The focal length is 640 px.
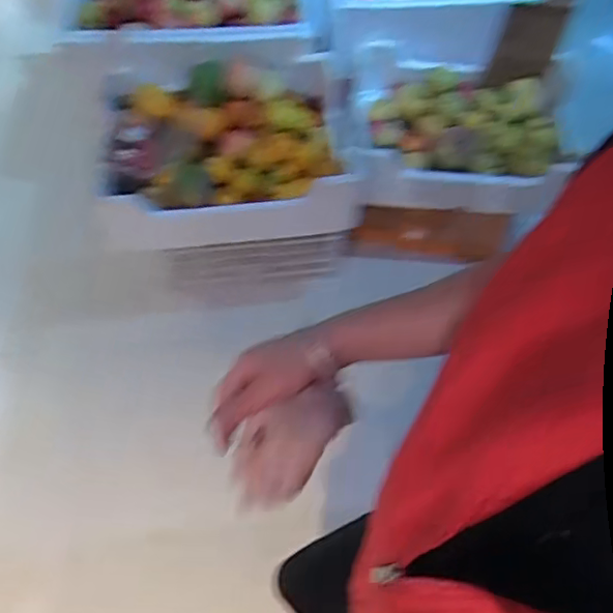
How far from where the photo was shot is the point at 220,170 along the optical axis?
4.434ft

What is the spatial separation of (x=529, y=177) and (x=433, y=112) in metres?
0.271

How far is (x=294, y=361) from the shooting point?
1.702 ft

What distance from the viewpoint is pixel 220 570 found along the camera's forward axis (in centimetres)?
136.2

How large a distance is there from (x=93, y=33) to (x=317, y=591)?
3.965 feet

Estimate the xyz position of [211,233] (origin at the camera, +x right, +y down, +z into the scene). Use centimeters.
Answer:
(-20.6, -15.9, 140.2)

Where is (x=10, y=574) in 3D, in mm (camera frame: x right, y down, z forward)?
(-603, 546, 1314)

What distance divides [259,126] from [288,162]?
0.370 feet

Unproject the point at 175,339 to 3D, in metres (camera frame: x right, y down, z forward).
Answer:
(-0.333, 0.083, 1.635)

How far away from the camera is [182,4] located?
141.2cm

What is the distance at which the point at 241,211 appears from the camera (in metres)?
1.339

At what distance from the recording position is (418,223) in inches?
61.77

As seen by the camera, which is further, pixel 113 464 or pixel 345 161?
pixel 113 464

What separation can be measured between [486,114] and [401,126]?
18.8 centimetres

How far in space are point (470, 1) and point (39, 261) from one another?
1.092 metres

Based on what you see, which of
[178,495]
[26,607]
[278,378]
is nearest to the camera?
[278,378]

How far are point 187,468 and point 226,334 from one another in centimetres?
34.5

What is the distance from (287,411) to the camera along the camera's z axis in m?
0.520

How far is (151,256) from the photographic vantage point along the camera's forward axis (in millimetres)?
1474

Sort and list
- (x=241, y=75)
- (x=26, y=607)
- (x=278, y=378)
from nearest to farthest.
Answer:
(x=278, y=378) < (x=26, y=607) < (x=241, y=75)

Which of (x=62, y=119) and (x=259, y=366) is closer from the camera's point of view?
(x=259, y=366)

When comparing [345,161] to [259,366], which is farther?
[345,161]

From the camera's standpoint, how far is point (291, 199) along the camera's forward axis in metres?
1.321
